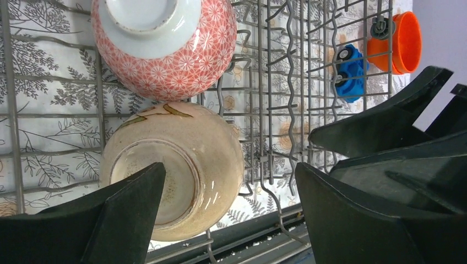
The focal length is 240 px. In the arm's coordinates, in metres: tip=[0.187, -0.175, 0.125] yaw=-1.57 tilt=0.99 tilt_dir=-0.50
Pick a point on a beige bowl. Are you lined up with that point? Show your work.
Beige bowl: pixel (177, 135)
Going straight down, the gripper lands at: (215, 160)
Offset right in the image: about -0.025 m
Offset up in the image: about 0.018 m
Image right, in the arm's axes = (cos(yaw), sin(yaw)) = (cos(-1.57), sin(-1.57)) = (0.001, -1.000)
Image up, in the arm's axes = (-sin(yaw), cos(yaw)) = (1.000, 0.001)
Move = offset right * image right + offset up * image up = -0.025 * (0.001, -1.000) + 0.018 * (1.000, 0.001) = (0.018, 0.025) m
Target = tip + move = (0.187, -0.175) + (0.018, 0.025) = (0.205, -0.150) m
Distance to move = sqrt(0.018^2 + 0.025^2) = 0.031 m
Lined up (within 0.02 m)? 0.031 >= 0.02, so no
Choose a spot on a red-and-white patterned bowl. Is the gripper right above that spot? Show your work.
Red-and-white patterned bowl: pixel (166, 38)
Going straight down, the gripper lands at: (215, 160)
Offset right in the image: about -0.030 m
Offset up in the image: about 0.080 m
Image right, in the arm's axes = (cos(yaw), sin(yaw)) = (cos(-1.57), sin(-1.57)) = (0.001, -1.000)
Image up, in the arm's axes = (-sin(yaw), cos(yaw)) = (1.000, 0.001)
Move = offset right * image right + offset up * image up = -0.030 * (0.001, -1.000) + 0.080 * (1.000, 0.001) = (0.080, 0.030) m
Target = tip + move = (0.187, -0.175) + (0.080, 0.030) = (0.267, -0.145) m
Distance to move = sqrt(0.080^2 + 0.030^2) = 0.085 m
Lined up (within 0.02 m)? 0.085 >= 0.02, so no
